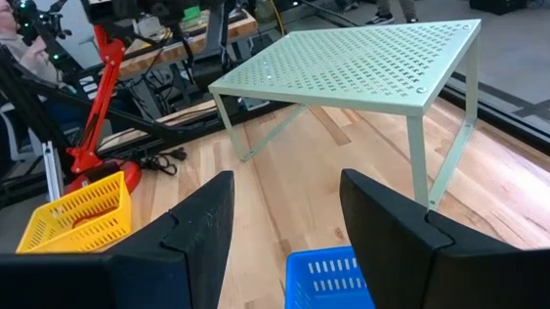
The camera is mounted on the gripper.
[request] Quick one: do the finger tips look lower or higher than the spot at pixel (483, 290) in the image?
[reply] Higher
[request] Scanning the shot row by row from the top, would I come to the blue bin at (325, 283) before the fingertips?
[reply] No
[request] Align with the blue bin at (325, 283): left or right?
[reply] Right
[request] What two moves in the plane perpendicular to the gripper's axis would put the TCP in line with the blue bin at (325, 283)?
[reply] Right: 51 millimeters and down: 194 millimeters
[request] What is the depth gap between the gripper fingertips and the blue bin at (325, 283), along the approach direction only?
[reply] 149 millimeters
